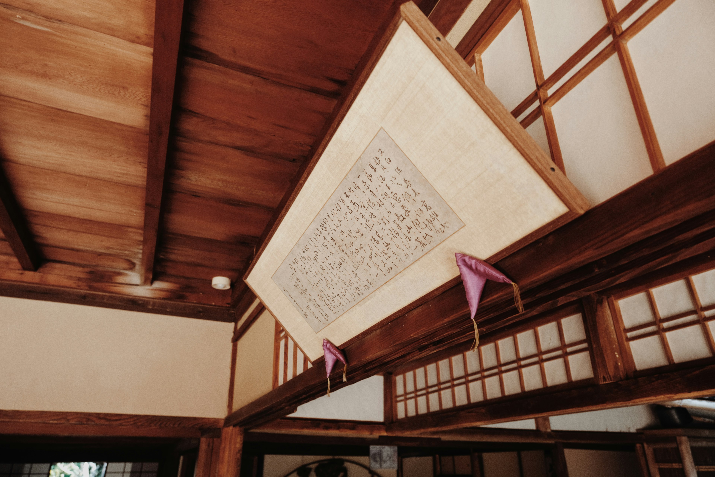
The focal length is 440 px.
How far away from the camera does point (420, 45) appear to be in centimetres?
110

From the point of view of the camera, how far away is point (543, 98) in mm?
1190

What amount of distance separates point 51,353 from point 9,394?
1.32 ft

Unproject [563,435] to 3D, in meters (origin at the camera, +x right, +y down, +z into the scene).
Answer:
(2.64, 2.51, 5.61)

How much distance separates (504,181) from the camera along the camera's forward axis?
1069 mm

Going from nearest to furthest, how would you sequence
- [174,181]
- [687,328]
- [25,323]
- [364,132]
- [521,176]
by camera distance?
[521,176] < [364,132] < [687,328] < [174,181] < [25,323]

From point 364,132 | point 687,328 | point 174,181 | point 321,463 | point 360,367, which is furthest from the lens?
point 321,463

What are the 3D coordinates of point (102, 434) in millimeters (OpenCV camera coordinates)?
(-2225, 1713, 3840)

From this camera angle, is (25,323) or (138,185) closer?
(138,185)

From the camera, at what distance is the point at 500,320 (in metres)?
1.42

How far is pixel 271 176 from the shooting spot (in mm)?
2879

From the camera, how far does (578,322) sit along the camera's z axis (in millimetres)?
2949

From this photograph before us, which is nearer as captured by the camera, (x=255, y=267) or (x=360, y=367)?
(x=360, y=367)

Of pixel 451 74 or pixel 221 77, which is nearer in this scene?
pixel 451 74

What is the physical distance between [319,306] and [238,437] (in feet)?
8.33

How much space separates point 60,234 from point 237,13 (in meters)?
2.82

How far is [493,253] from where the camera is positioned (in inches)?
46.7

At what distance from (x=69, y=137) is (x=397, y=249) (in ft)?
7.17

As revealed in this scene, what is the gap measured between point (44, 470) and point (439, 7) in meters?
8.39

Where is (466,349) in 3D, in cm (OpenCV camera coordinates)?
(97, 98, 391)

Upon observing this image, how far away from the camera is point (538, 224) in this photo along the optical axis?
1.05 meters

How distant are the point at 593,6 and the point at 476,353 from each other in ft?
10.8

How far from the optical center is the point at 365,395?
15.7 ft
